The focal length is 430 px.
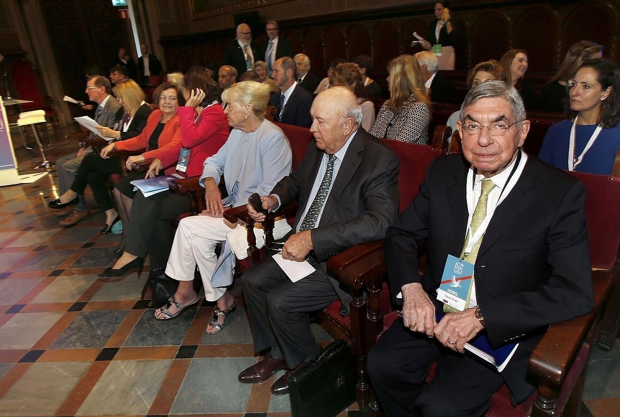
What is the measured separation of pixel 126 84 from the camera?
3877mm

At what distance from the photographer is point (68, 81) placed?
34.2 feet

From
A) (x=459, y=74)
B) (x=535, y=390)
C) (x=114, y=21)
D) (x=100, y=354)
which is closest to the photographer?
(x=535, y=390)

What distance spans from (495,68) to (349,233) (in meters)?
2.13

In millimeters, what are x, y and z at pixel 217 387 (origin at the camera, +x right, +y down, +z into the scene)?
(-470, 904, 2158)

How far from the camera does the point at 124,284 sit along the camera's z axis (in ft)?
10.7

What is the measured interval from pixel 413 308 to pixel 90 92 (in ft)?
13.8

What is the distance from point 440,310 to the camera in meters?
1.61

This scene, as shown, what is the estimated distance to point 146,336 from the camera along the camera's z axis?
262 centimetres

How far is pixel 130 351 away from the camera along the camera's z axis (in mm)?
2502

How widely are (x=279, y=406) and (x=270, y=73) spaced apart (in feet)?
19.3

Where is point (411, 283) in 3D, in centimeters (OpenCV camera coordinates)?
(37, 28, 156)

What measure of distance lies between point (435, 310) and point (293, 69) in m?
3.36

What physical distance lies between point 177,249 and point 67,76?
32.7 ft

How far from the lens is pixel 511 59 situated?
3512 mm

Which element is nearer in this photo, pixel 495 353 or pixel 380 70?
pixel 495 353

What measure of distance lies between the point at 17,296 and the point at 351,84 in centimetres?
311

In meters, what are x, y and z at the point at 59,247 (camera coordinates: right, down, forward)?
(-2.32, 0.36, 3.96)

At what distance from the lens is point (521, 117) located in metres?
1.42

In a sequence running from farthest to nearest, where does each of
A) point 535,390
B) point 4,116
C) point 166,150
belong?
point 4,116 > point 166,150 > point 535,390

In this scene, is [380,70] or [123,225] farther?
[380,70]

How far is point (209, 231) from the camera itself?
2486 mm

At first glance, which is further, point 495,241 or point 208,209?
point 208,209
